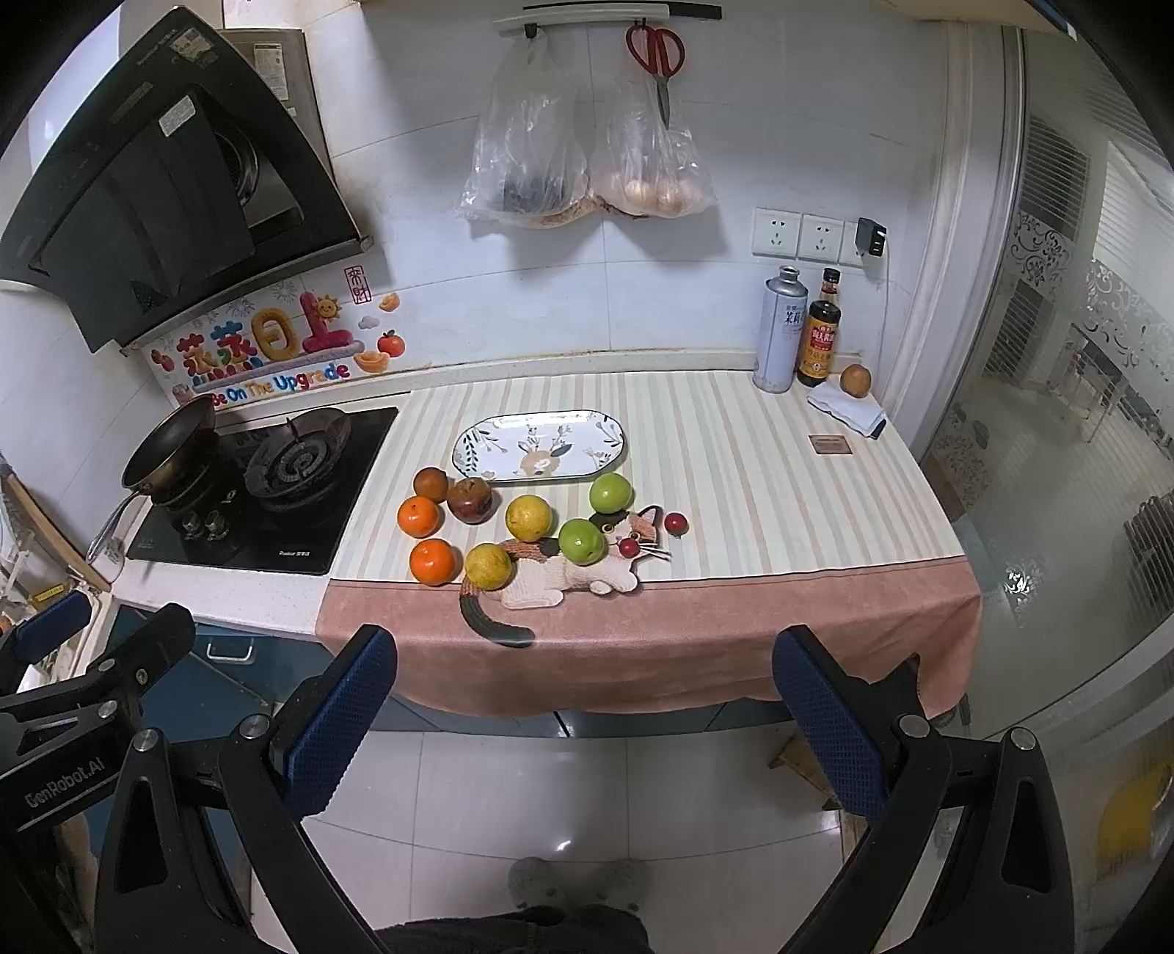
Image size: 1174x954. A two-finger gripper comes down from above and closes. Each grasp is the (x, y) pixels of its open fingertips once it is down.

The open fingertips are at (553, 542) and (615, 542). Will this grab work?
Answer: Yes

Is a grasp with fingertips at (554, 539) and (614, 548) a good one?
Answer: Yes

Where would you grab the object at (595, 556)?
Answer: [[553, 552], [614, 544]]

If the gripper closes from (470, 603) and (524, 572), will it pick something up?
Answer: No

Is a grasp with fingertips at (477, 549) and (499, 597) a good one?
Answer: Yes

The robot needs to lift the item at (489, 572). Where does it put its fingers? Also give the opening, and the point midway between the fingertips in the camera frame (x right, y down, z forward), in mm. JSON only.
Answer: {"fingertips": [[462, 583], [517, 559]], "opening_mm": 79, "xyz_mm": [-121, 95, 570]}

